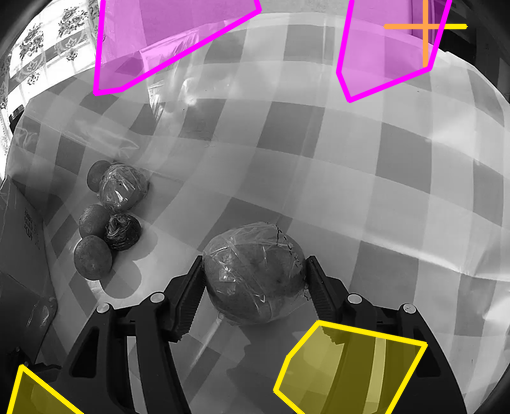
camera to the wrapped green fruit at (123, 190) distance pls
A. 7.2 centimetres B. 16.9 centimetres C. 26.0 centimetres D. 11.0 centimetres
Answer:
B
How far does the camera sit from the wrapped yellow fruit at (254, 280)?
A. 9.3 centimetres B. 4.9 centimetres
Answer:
A
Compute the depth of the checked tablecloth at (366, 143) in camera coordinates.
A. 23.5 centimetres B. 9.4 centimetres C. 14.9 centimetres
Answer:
C
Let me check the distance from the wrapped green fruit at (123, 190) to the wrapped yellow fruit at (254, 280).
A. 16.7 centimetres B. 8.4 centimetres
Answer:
A
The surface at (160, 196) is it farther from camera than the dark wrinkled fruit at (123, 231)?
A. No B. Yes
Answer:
B
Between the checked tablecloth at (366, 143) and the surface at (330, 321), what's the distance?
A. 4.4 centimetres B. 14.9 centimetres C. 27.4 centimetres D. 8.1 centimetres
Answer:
B
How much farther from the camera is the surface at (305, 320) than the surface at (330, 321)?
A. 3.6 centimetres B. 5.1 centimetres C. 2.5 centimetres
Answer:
A
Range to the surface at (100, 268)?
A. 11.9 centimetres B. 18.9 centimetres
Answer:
A
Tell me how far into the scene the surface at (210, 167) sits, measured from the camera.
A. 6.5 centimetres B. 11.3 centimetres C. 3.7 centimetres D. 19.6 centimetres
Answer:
D
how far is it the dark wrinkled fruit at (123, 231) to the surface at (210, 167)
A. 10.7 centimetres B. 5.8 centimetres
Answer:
A
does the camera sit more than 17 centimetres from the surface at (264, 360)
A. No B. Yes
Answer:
A
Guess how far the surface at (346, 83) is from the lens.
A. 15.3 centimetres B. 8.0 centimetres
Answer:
A
